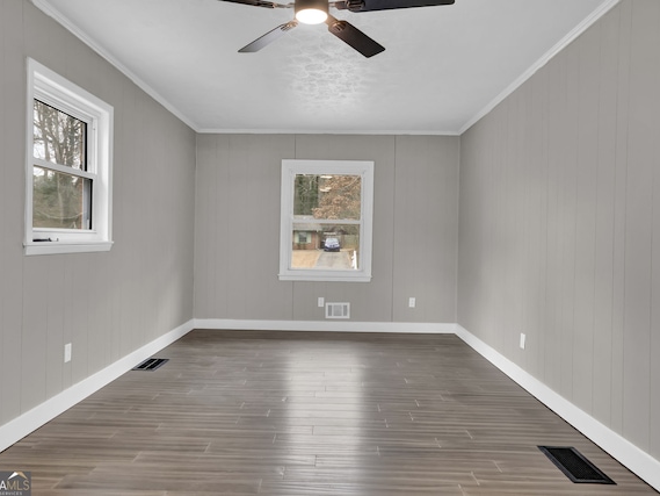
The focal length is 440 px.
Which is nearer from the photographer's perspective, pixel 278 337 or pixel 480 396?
pixel 480 396

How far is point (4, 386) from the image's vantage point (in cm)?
236

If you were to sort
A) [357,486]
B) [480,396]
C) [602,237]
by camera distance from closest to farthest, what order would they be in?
[357,486] < [602,237] < [480,396]

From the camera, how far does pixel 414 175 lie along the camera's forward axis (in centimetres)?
563

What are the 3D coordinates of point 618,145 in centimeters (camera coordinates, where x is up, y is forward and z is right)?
(56, 243, 159)

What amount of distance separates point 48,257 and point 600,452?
347 cm

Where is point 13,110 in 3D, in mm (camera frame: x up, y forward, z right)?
(750, 2409, -1737)

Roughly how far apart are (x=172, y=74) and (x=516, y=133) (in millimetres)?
3009

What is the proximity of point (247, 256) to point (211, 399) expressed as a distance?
266cm

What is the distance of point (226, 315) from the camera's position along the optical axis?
565cm

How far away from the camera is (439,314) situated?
564 cm

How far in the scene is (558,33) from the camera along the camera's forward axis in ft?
9.57

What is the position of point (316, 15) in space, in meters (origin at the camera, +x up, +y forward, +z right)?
(1.09, 2.08, -0.07)

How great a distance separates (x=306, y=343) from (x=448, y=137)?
3111 millimetres

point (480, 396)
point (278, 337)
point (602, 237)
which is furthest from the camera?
point (278, 337)

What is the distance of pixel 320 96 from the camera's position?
4.28 meters

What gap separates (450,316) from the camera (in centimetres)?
564

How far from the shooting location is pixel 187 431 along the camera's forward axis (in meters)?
2.64

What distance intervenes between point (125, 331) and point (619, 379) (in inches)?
143

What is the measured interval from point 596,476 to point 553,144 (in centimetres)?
212

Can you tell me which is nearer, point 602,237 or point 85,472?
point 85,472

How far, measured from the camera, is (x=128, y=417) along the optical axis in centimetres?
284
